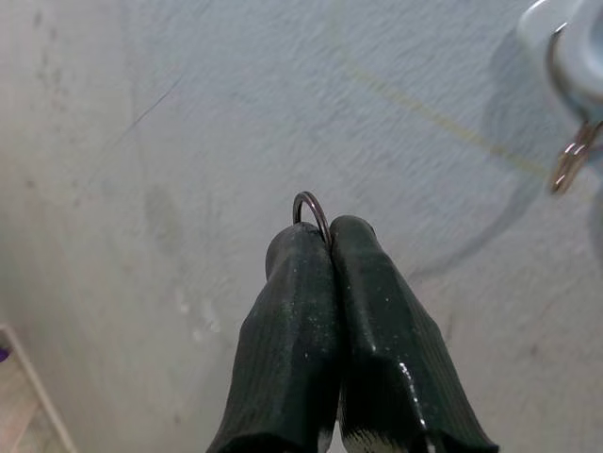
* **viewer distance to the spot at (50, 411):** 125.5 cm.
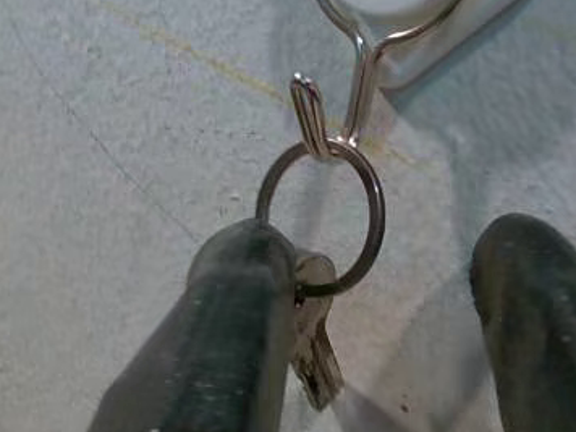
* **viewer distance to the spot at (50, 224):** 19.4 cm.
